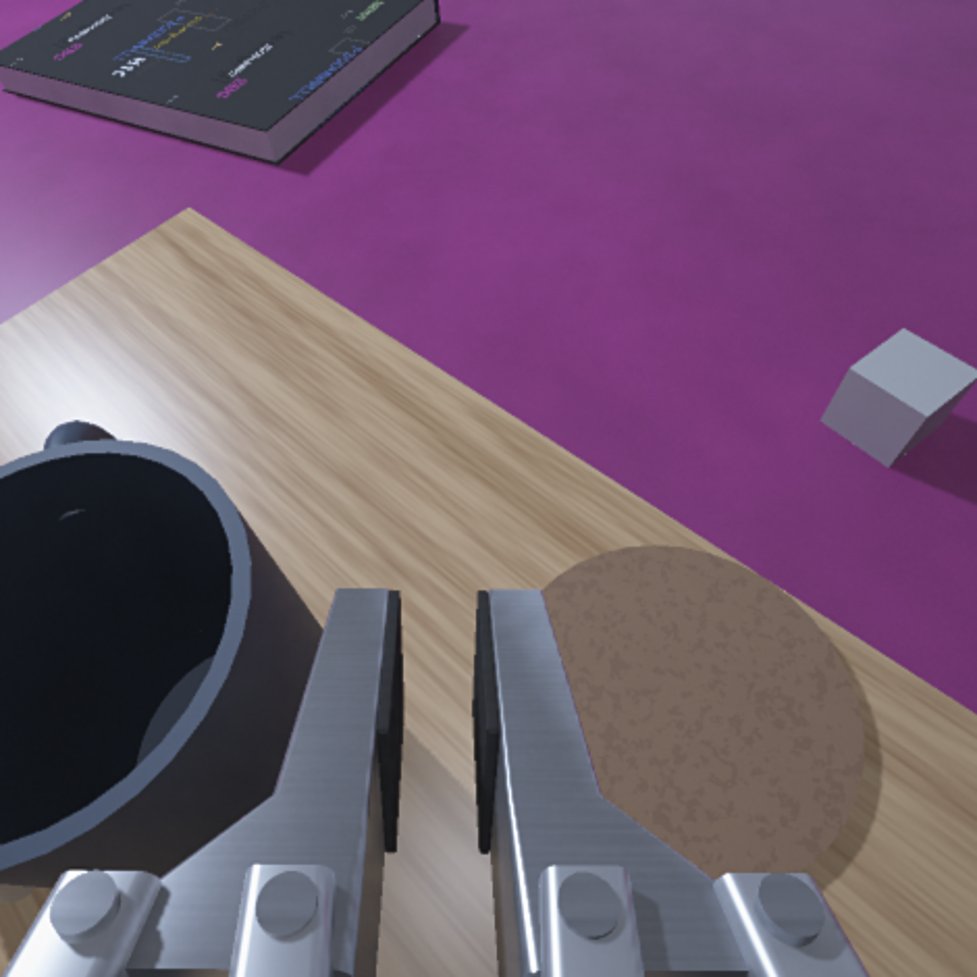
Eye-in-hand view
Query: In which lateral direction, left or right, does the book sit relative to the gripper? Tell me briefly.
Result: From what I can see, left.
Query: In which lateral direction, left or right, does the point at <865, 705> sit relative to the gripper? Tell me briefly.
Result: From what I can see, right.
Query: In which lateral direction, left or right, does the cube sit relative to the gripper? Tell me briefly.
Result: From what I can see, right.
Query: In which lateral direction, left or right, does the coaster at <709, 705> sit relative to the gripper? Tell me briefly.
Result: From what I can see, right.
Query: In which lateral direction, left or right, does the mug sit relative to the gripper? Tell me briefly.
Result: From what I can see, left.
